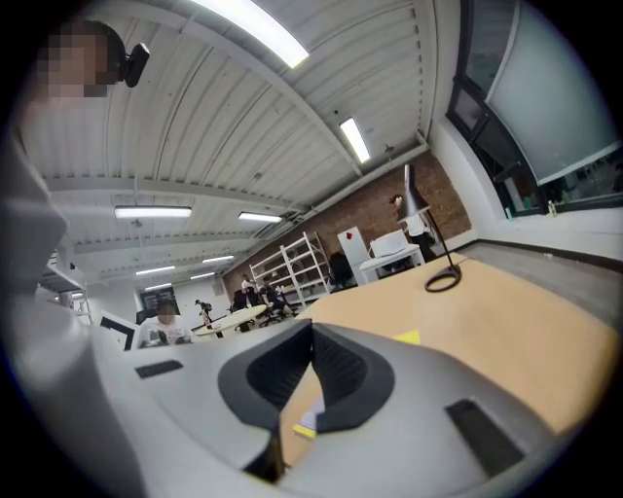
> Between the spot at pixel <307, 378> and the spot at pixel <375, 260>, what's the distance (feet)? Roughly is fine.
7 ft
> Between the spot at pixel <309, 147> and the spot at pixel <189, 187>, what's the distance (feet)? Roughly is fine.
7 ft
> Between the spot at pixel <210, 204> and the spot at pixel <294, 255>, what's the distance (feet)? Roughly is fine.
10 ft
